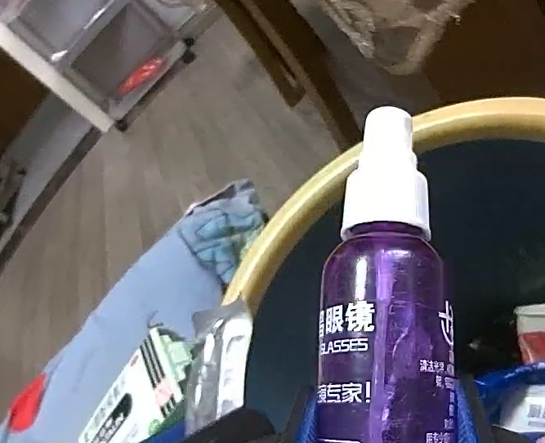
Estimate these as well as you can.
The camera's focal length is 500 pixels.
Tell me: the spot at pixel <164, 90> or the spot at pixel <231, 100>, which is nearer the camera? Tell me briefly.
the spot at pixel <231, 100>
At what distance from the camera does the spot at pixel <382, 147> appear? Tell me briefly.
13.4 centimetres, roughly.
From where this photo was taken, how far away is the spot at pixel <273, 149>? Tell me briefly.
Maybe 89.3 centimetres.
